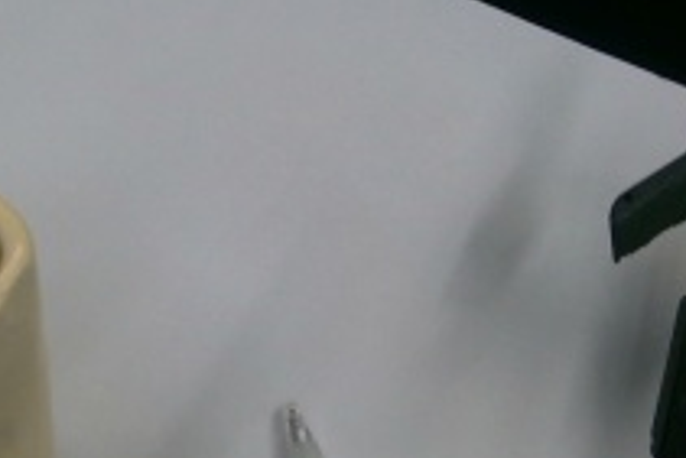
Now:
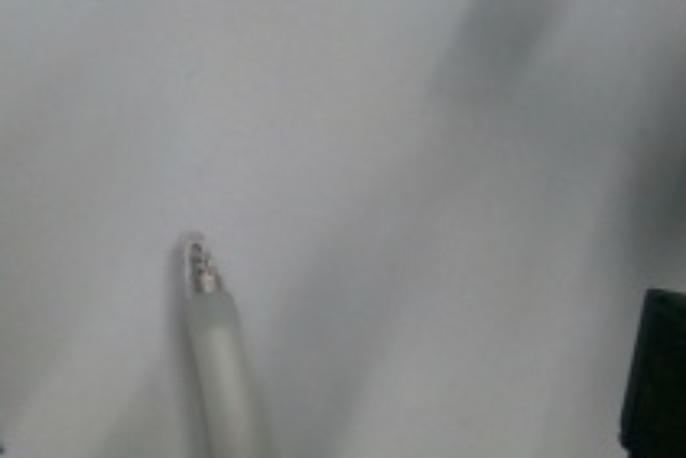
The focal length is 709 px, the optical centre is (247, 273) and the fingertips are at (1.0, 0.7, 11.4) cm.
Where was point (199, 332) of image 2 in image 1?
out of view
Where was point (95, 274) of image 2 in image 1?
[225, 429]
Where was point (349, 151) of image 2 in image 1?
[390, 340]
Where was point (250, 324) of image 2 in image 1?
out of view
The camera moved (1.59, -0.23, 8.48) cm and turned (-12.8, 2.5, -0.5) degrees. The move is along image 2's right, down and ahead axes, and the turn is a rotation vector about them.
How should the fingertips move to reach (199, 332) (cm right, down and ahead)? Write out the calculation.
Same point in image 1: out of view, so can't triangulate
Depth by eye ≈ 15.5 cm
Right of the camera = (x − centre x) × depth / focal length = (199 − 247) × 15.5 / 709 = -1.0 cm
Down from the camera = (y − centre y) × depth / focal length = (332 − 273) × 15.5 / 709 = 1.3 cm
From the fingertips = (right, down, depth) − fingertips = (-1.0, 1.3, 15.5) − (1.0, 0.7, 11.4) = (-2.0, 0.6, 4.1) cm
Would the fingertips close on that exact spot? no
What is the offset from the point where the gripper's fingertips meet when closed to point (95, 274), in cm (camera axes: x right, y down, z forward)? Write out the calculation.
Same point in image 1: (225, 429)
Lens distortion: small
Corrected for the turn = (225, 429) rotated by (12.8, -2.5, 0.5) degrees = (194, 268)
Parallax in x = 194 − 95 = 99 px
Pixels from centre = 194 − 247 = -53 px
Depth = (focal length × move right − pixels from centre × move ahead) / parallax = (709 × 1.59 − (-53) × 8.48) / 99 = (1127.31 − (-449.44)) / 99 = 1576.75 / 99 = 15.9 cm
Right of the camera = (x − centre x) × depth / focal length = (95 − 247) × 15.9 / 709 = -3.4 cm
Down from the camera = (y − centre y) × depth / focal length = (274 − 273) × 15.9 / 709 = 0.0 cm
From the fingertips = (right, down, depth) − fingertips = (-3.4, 0.0, 15.9) − (1.0, 0.7, 11.4) = (-4.4, -0.7, 4.5) cm
Would the fingertips close on that exact spot? no
